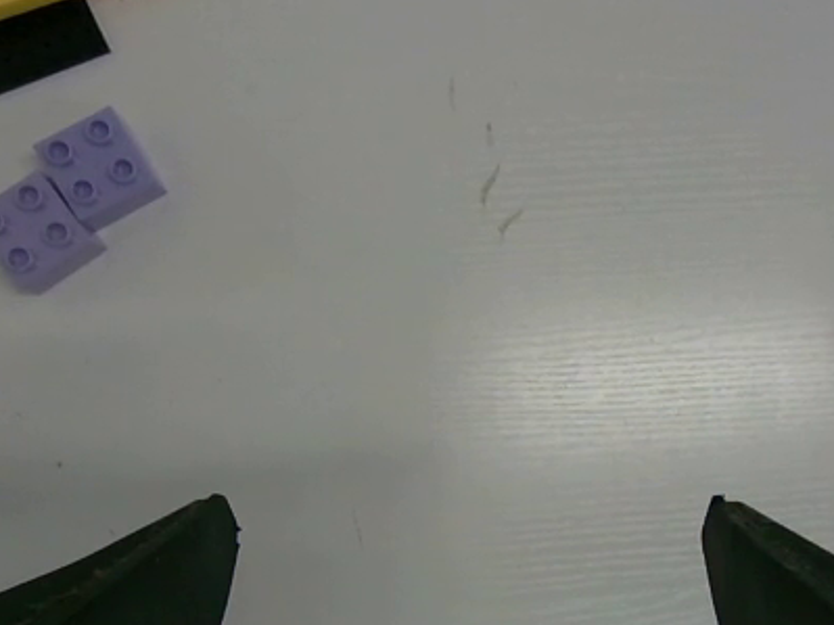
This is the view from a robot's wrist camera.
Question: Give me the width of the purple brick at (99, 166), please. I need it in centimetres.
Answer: 3.2

